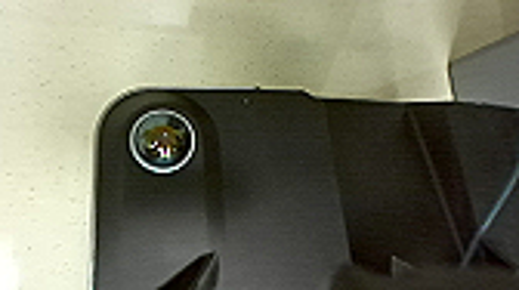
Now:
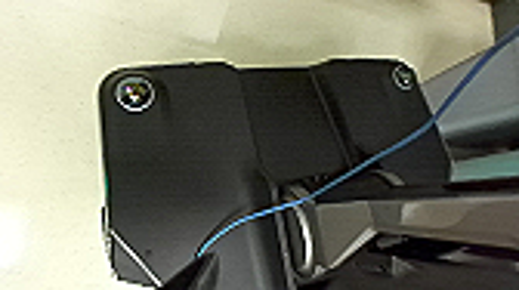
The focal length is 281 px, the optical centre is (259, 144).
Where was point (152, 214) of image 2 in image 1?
out of view
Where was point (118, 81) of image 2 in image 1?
[137, 119]
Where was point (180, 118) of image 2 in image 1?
[235, 187]
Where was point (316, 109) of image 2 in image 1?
[419, 169]
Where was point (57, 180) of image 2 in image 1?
[27, 220]
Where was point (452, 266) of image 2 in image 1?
out of view
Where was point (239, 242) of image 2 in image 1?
out of view
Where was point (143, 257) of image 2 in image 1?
out of view
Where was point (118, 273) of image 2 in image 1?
out of view
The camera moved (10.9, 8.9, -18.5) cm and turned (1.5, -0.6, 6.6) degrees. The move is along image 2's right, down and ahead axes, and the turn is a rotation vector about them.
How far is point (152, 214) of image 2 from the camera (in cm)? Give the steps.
Same point in image 1: out of view, so can't triangulate
Depth by eye ≈ 39.3 cm
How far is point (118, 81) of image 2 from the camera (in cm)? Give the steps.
Same point in image 1: (137, 119)
Lens distortion: small
Corrected for the turn = (137, 119) rotated by (-1.5, 0.6, -6.6) degrees = (139, 140)
Shift in y = 140 - 81 = 59 px
Pixels from centre = 140 - 144 = -4 px
Depth = (focal length * move down - pixels from centre * move ahead) / shift = (281 * 8.9 - (-4) * (-18.5)) / 59 = (2500.9 - 74) / 59 = 2426.9 / 59 = 41.1 cm
